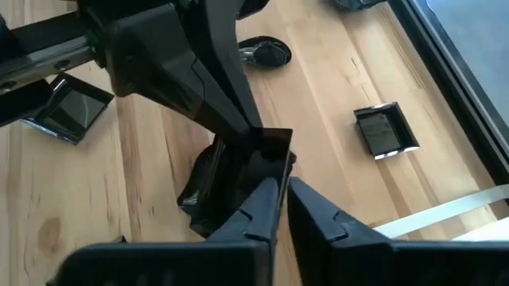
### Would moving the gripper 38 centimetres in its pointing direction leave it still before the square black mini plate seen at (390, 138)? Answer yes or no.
No

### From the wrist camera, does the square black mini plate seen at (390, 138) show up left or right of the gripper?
Right

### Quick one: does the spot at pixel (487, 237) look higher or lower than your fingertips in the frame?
Lower

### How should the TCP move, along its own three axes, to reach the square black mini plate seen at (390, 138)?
14.4 centimetres right, 4.6 centimetres down, 19.1 centimetres forward

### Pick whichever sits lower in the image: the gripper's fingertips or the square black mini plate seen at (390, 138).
The gripper's fingertips

